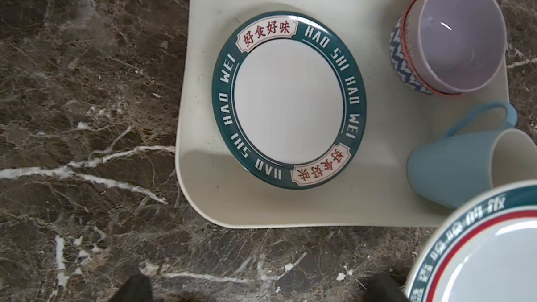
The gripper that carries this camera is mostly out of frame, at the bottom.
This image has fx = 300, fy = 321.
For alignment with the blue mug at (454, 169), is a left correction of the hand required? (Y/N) N
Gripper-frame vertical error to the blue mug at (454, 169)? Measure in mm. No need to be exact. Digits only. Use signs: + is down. 90
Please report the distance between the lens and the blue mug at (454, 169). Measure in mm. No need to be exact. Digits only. 306
